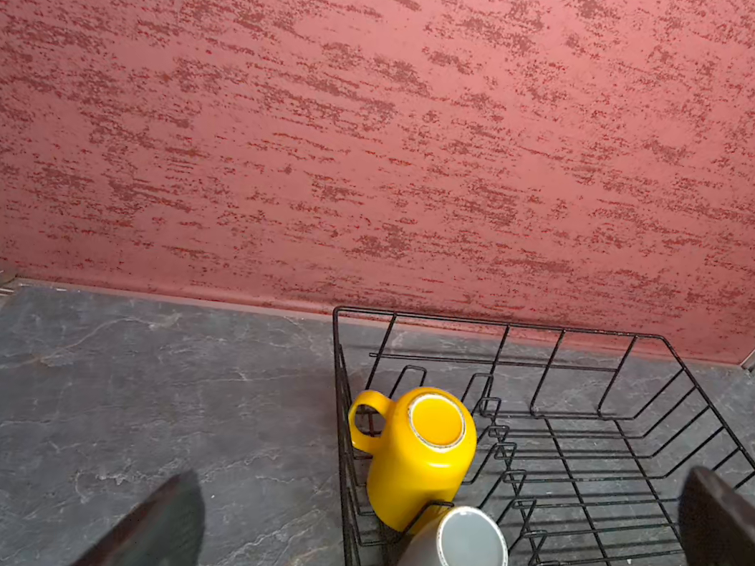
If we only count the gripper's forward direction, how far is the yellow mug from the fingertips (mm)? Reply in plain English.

Roughly 209 millimetres.

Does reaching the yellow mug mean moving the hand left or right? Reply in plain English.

Left, that's it.

